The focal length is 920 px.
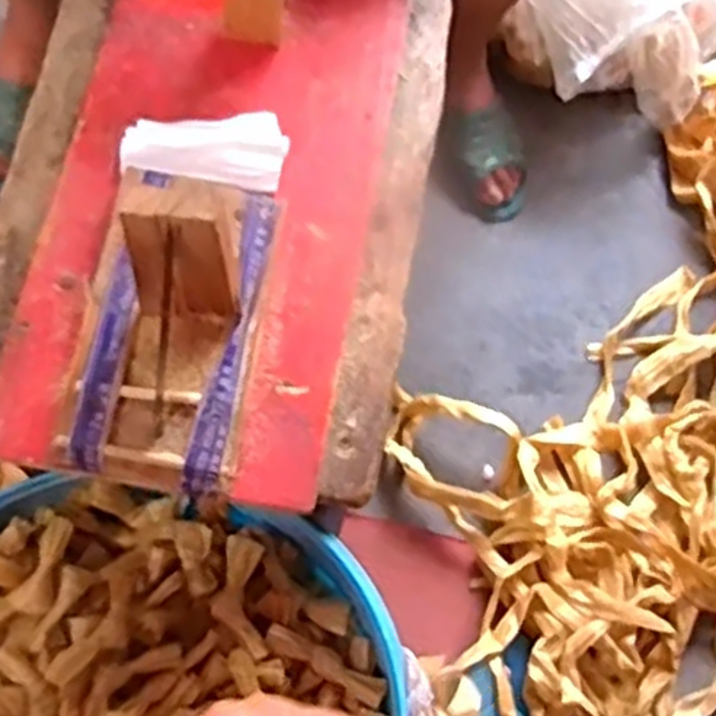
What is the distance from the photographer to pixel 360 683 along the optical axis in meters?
0.543

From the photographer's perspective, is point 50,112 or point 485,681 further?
point 485,681

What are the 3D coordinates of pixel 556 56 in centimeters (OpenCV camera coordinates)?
(20.8, -31.5, 98.1)

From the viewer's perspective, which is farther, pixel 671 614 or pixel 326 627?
pixel 671 614

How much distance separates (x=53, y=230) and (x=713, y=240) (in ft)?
2.552

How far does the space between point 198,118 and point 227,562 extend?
26.2cm

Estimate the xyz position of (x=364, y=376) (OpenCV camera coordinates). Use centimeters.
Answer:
(0.4, 1.0, 49.8)

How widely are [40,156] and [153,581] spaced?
25.3 cm

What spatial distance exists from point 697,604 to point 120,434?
64.1 centimetres

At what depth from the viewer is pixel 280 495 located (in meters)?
0.457

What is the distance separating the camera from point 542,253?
1022mm

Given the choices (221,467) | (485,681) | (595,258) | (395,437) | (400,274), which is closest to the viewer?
(221,467)

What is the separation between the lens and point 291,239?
51.2 cm

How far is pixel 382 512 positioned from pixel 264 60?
0.492m

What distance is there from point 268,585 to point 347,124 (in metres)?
0.280

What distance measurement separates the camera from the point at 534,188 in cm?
105.0

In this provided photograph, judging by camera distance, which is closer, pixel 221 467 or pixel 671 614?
pixel 221 467

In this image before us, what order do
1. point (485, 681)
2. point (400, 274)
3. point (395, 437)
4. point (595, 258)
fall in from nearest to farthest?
point (400, 274) → point (485, 681) → point (395, 437) → point (595, 258)

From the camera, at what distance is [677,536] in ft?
2.952

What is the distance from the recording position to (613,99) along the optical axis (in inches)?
43.74

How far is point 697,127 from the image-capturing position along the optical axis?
3.478 ft

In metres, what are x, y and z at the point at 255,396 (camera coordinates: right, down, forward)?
(-0.053, 0.020, 0.475)

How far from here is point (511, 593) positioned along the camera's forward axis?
2.790 feet
